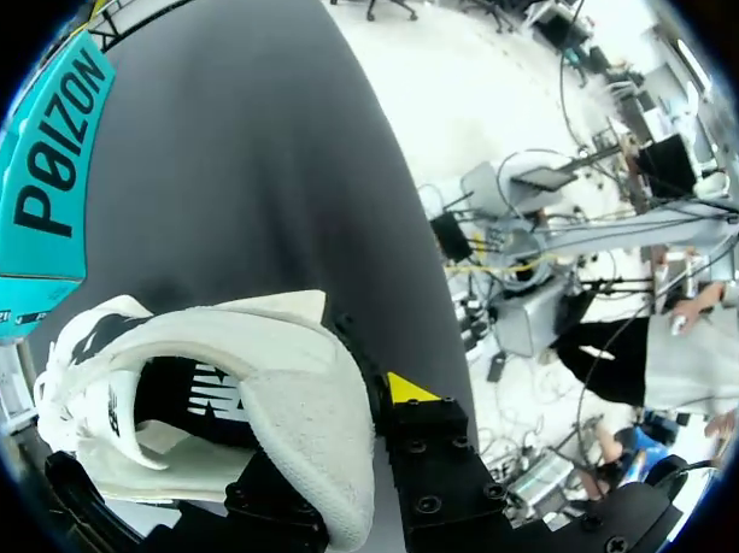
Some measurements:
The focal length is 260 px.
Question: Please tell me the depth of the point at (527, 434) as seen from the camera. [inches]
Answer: Estimated at 45.8 in.

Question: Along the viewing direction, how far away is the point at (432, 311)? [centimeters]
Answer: It's about 24.1 cm away.

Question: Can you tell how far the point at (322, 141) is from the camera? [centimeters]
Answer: About 22.5 cm.

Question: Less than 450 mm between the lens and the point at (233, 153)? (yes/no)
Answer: Yes.

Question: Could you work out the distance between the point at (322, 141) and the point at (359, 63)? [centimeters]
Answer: About 14.4 cm, straight-line.

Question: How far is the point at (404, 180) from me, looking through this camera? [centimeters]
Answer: I'd say 24.2 cm.

